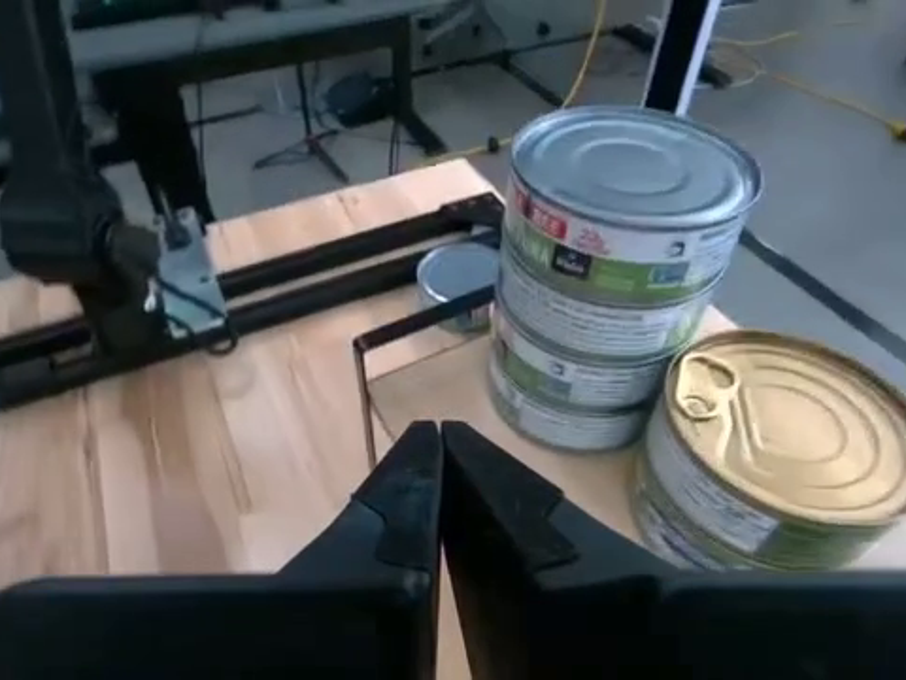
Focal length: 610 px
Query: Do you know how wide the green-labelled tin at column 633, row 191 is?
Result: approximately 7.7 cm
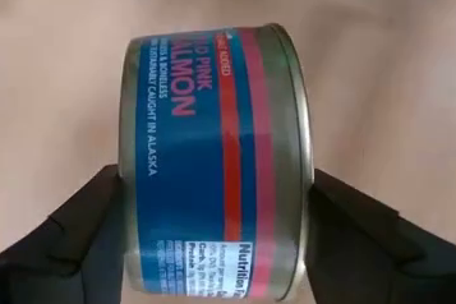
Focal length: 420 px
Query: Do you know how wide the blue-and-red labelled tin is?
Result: approximately 4.1 cm
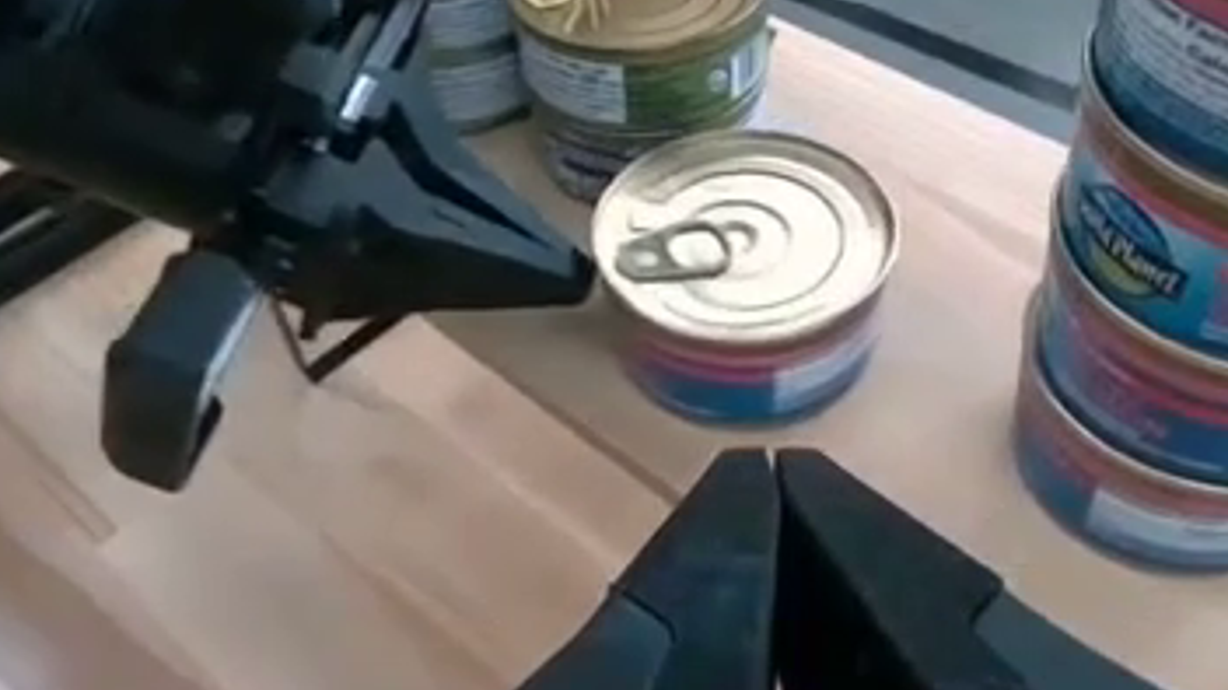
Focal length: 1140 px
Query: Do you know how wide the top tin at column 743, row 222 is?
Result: approximately 8.7 cm
